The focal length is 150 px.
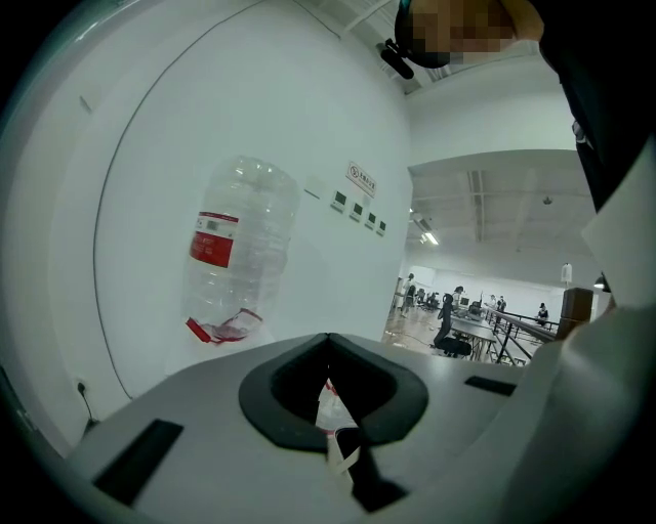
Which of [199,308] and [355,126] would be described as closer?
[199,308]

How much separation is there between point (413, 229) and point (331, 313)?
4.370m

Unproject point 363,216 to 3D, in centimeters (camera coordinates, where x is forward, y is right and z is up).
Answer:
(85.2, 20.2, 25.1)

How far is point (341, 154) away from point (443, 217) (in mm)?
4641

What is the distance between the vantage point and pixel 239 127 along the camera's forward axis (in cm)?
41.7

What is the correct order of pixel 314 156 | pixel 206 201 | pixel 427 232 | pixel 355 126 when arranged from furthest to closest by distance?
1. pixel 427 232
2. pixel 355 126
3. pixel 314 156
4. pixel 206 201

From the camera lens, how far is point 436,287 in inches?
190.58

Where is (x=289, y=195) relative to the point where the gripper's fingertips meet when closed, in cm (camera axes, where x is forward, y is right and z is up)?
(24.2, -10.1, 20.9)

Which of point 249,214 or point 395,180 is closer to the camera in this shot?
point 249,214

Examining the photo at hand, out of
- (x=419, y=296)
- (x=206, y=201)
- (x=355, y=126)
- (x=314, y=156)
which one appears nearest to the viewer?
(x=206, y=201)

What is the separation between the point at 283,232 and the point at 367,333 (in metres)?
0.953

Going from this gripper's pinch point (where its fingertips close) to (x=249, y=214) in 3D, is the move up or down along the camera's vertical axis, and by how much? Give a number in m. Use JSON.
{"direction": "up", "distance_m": 0.144}

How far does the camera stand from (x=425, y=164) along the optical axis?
3.445 ft

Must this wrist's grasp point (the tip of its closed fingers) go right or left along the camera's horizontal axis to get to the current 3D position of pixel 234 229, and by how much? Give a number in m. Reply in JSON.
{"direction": "left", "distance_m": 0.185}

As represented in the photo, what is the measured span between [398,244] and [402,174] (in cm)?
58.4

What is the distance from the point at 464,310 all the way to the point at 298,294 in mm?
3547

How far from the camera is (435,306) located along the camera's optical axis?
433.2cm

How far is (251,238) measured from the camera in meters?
0.288

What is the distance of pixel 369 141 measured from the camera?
0.836 m

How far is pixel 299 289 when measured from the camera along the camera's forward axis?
65.9cm

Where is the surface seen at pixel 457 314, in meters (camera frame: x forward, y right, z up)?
(2.390, 2.509, -1.059)

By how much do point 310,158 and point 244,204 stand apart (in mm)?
493

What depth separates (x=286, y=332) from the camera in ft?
2.095

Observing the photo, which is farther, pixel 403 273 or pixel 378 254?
pixel 403 273

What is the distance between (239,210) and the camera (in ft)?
0.879

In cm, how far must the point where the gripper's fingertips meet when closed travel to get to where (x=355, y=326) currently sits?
90.1

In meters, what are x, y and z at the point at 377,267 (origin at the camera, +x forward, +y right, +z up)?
(0.987, 0.326, -0.049)
